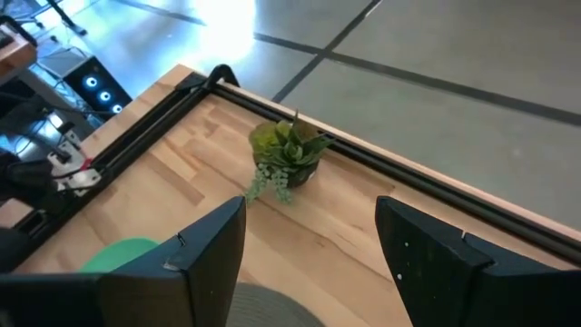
(1) how far ahead of the gripper tips is the little green plant @ (286, 154) along its axis
Use mm. Return JSON.
Solution: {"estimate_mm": 270}
(2) Could you work out how far sideways the hand needs to shift to line up with the little green plant @ (286, 154)? Use mm. Return JSON. Count right as positive.
Solution: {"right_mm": -14}
